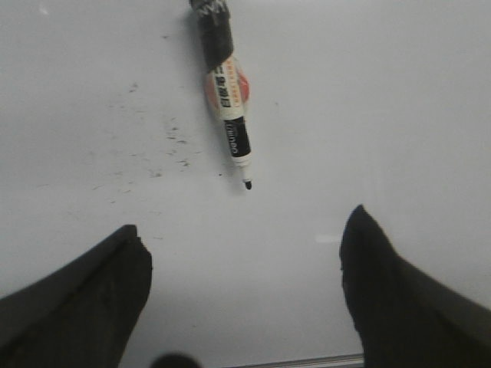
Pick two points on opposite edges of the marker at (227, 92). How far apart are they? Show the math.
Actual span ≈ 2.8 cm
Opposite edges: (208, 96), (248, 89)
Span in pixels = √((248 - 208)² + (96 - 89)²) = 41 px
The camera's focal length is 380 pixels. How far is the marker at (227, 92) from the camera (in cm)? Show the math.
Distance = focal length × actual span / span in pixels = 380 × 2.8 / 41 = 26.0 cm
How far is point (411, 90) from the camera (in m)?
0.275
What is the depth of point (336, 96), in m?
0.273
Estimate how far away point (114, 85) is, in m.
0.259
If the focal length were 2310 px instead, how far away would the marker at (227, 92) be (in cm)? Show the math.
Distance = focal length × actual span / span in pixels = 2310 × 2.8 / 41 = 157.8 cm
